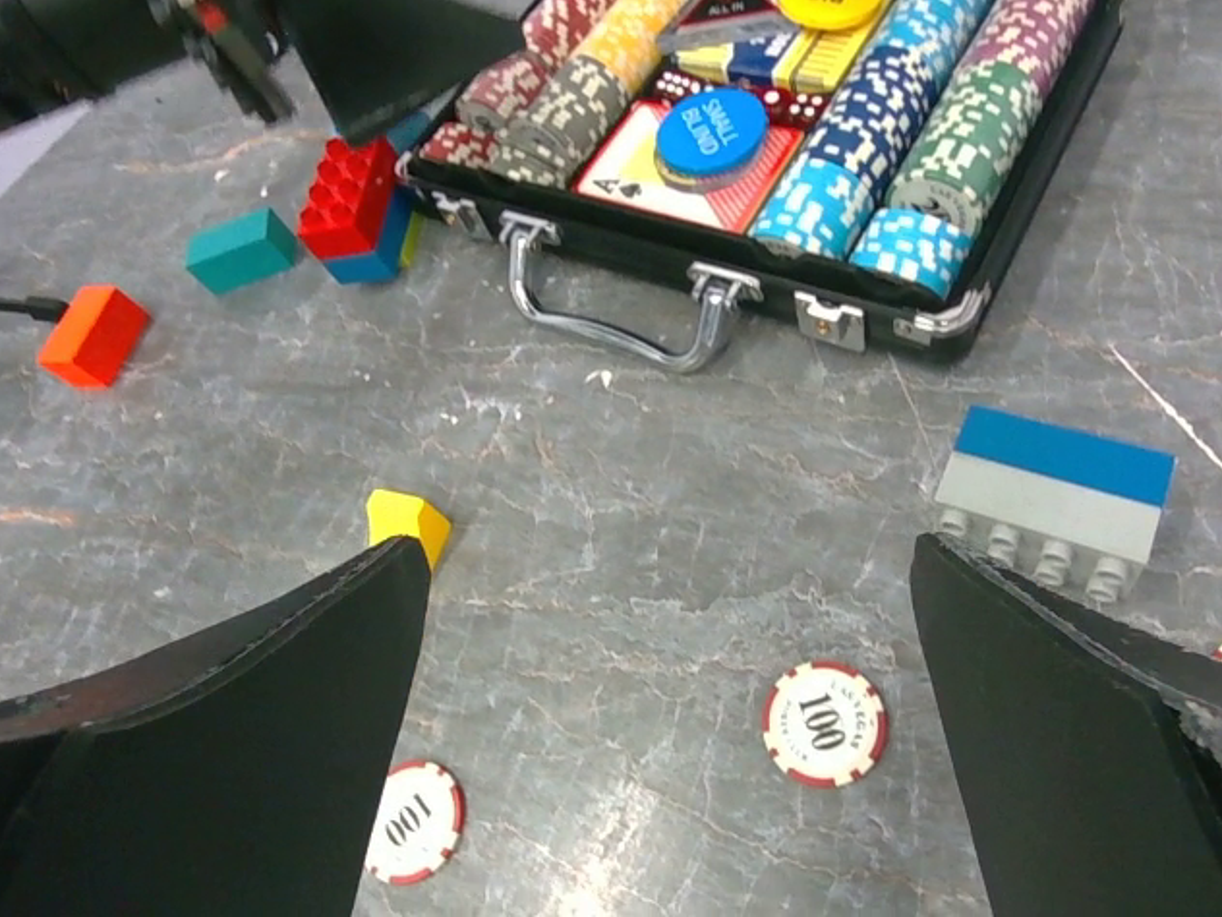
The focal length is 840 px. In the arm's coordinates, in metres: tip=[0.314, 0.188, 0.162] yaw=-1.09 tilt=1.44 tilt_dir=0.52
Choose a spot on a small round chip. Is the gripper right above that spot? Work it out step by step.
Small round chip: pixel (826, 709)
Going straight down, the gripper lands at: (781, 742)
Offset right in the image ≈ 0.015 m
Offset up in the image ≈ 0.010 m
Image right, in the arm's axes = (cos(yaw), sin(yaw)) = (cos(-1.09), sin(-1.09)) = (0.462, -0.887)
Image up, in the arm's axes = (-sin(yaw), cos(yaw)) = (0.887, 0.462)
Move = offset right * image right + offset up * image up = 0.015 * (0.462, -0.887) + 0.010 * (0.887, 0.462) = (0.016, -0.009) m
New position = tip + move = (0.314, 0.188) + (0.016, -0.009) = (0.330, 0.179) m
Length of the move = sqrt(0.016^2 + (-0.009)^2) = 0.018 m
Lined up (within 0.02 m)? 0.018 < 0.02, so yes
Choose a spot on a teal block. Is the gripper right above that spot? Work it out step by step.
Teal block: pixel (244, 250)
Going straight down, the gripper lands at: (781, 742)
Offset right in the image ≈ -0.269 m
Offset up in the image ≈ 0.262 m
Image right, in the arm's axes = (cos(yaw), sin(yaw)) = (cos(-1.09), sin(-1.09)) = (0.462, -0.887)
Image up, in the arm's axes = (-sin(yaw), cos(yaw)) = (0.887, 0.462)
Move = offset right * image right + offset up * image up = -0.269 * (0.462, -0.887) + 0.262 * (0.887, 0.462) = (0.108, 0.360) m
New position = tip + move = (0.314, 0.188) + (0.108, 0.360) = (0.422, 0.548) m
Length of the move = sqrt(0.108^2 + 0.360^2) = 0.376 m
Lined up (within 0.02 m)? 0.376 >= 0.02, so no
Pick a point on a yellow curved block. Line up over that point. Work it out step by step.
Yellow curved block: pixel (405, 515)
Going straight down, the gripper lands at: (781, 742)
Offset right in the image ≈ -0.141 m
Offset up in the image ≈ 0.088 m
Image right, in the arm's axes = (cos(yaw), sin(yaw)) = (cos(-1.09), sin(-1.09)) = (0.462, -0.887)
Image up, in the arm's axes = (-sin(yaw), cos(yaw)) = (0.887, 0.462)
Move = offset right * image right + offset up * image up = -0.141 * (0.462, -0.887) + 0.088 * (0.887, 0.462) = (0.013, 0.166) m
New position = tip + move = (0.314, 0.188) + (0.013, 0.166) = (0.327, 0.354) m
Length of the move = sqrt(0.013^2 + 0.166^2) = 0.167 m
Lined up already (within 0.02 m)? 0.167 >= 0.02, so no
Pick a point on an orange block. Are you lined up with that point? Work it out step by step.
Orange block: pixel (86, 351)
Going straight down, the gripper lands at: (781, 742)
Offset right in the image ≈ -0.352 m
Offset up in the image ≈ 0.212 m
Image right, in the arm's axes = (cos(yaw), sin(yaw)) = (cos(-1.09), sin(-1.09)) = (0.462, -0.887)
Image up, in the arm's axes = (-sin(yaw), cos(yaw)) = (0.887, 0.462)
Move = offset right * image right + offset up * image up = -0.352 * (0.462, -0.887) + 0.212 * (0.887, 0.462) = (0.025, 0.410) m
New position = tip + move = (0.314, 0.188) + (0.025, 0.410) = (0.339, 0.598) m
Length of the move = sqrt(0.025^2 + 0.410^2) = 0.411 m
Lined up (within 0.02 m)? 0.411 >= 0.02, so no
